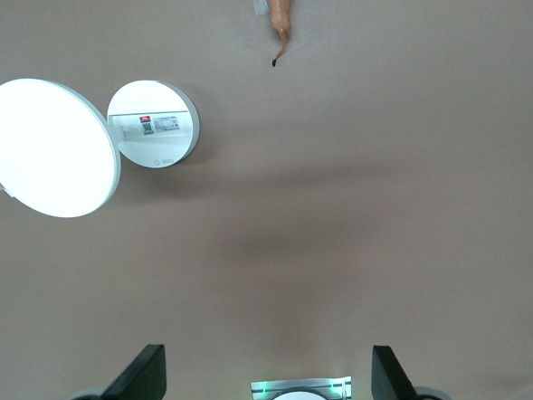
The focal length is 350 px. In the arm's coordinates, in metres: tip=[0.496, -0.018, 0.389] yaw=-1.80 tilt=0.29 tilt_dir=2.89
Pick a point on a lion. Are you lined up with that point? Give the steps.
Lion: at (282, 23)
Going straight down, the gripper lands at: (286, 165)
Offset right in the picture ~ 0.001 m
Offset up in the picture ~ 0.187 m
Picture right, in the arm's axes = (cos(yaw), sin(yaw)) = (cos(-1.80), sin(-1.80)) = (-0.227, -0.974)
Picture up, in the arm's axes = (-sin(yaw), cos(yaw)) = (0.974, -0.227)
Move = offset right * picture right + offset up * picture up = 0.001 * (-0.227, -0.974) + 0.187 * (0.974, -0.227) = (0.182, -0.043) m
New position = tip + move = (0.496, -0.018) + (0.182, -0.043) = (0.678, -0.061) m
Distance to move = sqrt(0.182**2 + (-0.043)**2) = 0.187 m
Lined up (within 0.02 m)? 0.187 >= 0.02, so no
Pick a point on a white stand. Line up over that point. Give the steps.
White stand: at (90, 153)
Going straight down, the gripper lands at: (286, 165)
Offset right in the picture ~ -0.156 m
Offset up in the picture ~ 0.067 m
Picture right, in the arm's axes = (cos(yaw), sin(yaw)) = (cos(-1.80), sin(-1.80)) = (-0.227, -0.974)
Picture up, in the arm's axes = (-sin(yaw), cos(yaw)) = (0.974, -0.227)
Move = offset right * picture right + offset up * picture up = -0.156 * (-0.227, -0.974) + 0.067 * (0.974, -0.227) = (0.101, 0.137) m
New position = tip + move = (0.496, -0.018) + (0.101, 0.137) = (0.597, 0.119) m
Distance to move = sqrt(0.101**2 + 0.137**2) = 0.170 m
Already lined up (within 0.02 m)? 0.170 >= 0.02, so no
